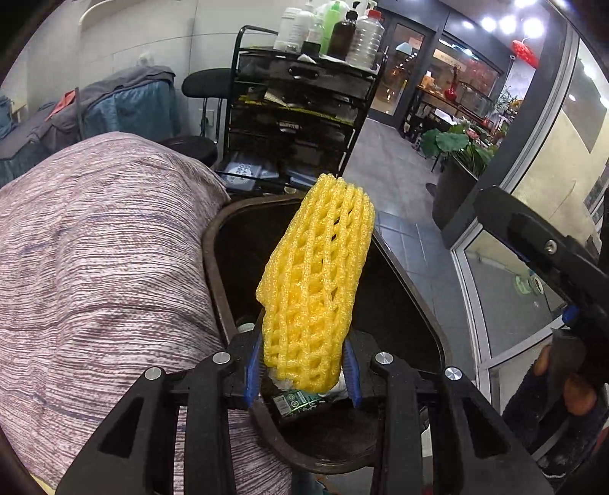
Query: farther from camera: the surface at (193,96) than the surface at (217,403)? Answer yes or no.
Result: Yes.
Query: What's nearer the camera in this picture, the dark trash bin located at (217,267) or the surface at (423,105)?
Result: The dark trash bin located at (217,267).
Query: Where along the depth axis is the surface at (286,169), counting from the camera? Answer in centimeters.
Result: Around 64.8 cm.
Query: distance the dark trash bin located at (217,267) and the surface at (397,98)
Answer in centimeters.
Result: Around 427.4 cm.
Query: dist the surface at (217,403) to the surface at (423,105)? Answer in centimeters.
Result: Around 428.0 cm.
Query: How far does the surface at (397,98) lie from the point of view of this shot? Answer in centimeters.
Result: Around 309.0 cm.
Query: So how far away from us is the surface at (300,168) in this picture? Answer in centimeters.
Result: Around 63.6 cm.
